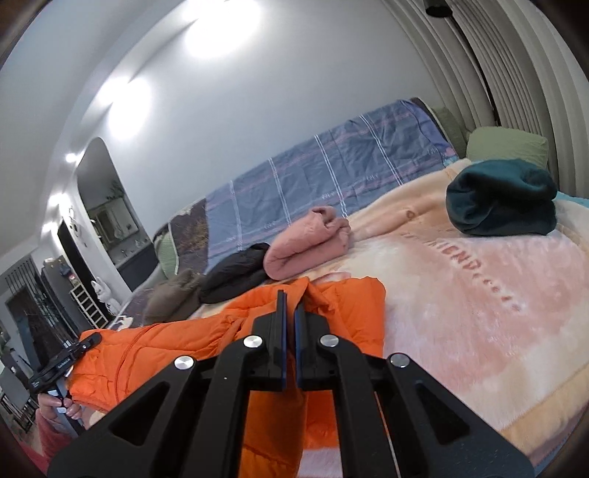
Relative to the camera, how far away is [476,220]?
12.06 inches

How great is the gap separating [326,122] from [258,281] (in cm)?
115.8

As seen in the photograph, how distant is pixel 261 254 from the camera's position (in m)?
0.667

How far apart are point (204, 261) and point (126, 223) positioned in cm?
343.1

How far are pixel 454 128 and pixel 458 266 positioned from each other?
127.5 centimetres

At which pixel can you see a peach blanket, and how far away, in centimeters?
[479, 294], 21.6 centimeters

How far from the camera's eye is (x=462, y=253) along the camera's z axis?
11.99 inches

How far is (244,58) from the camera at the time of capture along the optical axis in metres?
1.271

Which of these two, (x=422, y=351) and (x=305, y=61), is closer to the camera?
(x=422, y=351)

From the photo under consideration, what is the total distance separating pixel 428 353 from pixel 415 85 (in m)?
1.668

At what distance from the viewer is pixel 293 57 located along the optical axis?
1220 millimetres

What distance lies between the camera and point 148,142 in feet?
5.350

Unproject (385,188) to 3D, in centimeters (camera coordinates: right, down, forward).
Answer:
(47.4, -24.5, 105.3)

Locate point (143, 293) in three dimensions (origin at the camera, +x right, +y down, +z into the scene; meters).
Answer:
(-0.889, 0.341, 1.103)

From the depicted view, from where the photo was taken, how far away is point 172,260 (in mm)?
1703

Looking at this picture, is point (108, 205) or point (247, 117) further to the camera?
point (108, 205)

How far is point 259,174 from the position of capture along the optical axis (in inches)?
54.69

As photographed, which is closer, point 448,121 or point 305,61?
point 448,121
